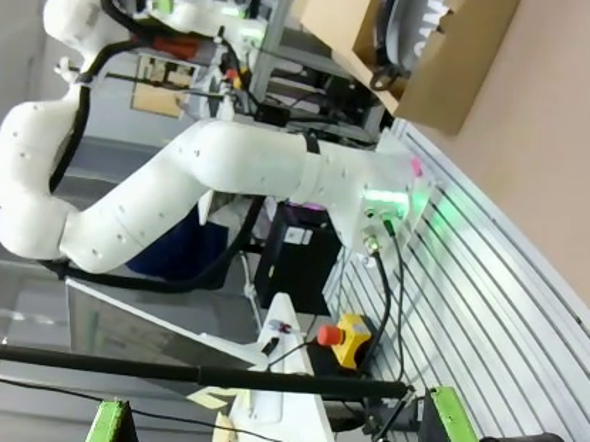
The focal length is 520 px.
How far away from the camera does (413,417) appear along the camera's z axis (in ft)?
2.401

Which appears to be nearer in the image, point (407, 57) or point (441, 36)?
point (441, 36)

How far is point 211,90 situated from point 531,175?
2569mm

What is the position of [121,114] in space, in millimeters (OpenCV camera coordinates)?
(-1771, -1135, 5111)

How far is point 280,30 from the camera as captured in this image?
2193 mm

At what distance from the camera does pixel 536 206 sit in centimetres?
44.3

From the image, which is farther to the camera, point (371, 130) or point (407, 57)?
point (371, 130)

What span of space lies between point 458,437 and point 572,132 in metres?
0.387

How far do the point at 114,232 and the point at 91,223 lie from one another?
4.0 cm

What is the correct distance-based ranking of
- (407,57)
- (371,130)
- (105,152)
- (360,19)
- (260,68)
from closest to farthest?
(407,57) → (360,19) → (260,68) → (371,130) → (105,152)

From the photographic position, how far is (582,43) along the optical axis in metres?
0.403

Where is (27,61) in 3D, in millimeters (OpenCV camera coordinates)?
(-2705, -1717, 4713)

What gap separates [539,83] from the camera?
455mm

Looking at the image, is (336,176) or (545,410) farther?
(336,176)

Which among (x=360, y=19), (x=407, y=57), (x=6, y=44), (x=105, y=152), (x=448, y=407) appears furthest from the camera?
(x=105, y=152)

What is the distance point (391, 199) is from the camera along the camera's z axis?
0.892 metres

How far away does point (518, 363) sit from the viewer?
606mm

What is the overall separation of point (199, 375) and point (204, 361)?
335mm

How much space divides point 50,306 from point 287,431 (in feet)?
10.479

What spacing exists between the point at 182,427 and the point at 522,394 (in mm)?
2929

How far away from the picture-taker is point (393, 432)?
2.637 feet

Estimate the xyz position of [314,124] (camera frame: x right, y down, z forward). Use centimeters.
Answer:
(10.5, -49.0, 260.2)

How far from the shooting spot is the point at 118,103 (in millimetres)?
4994
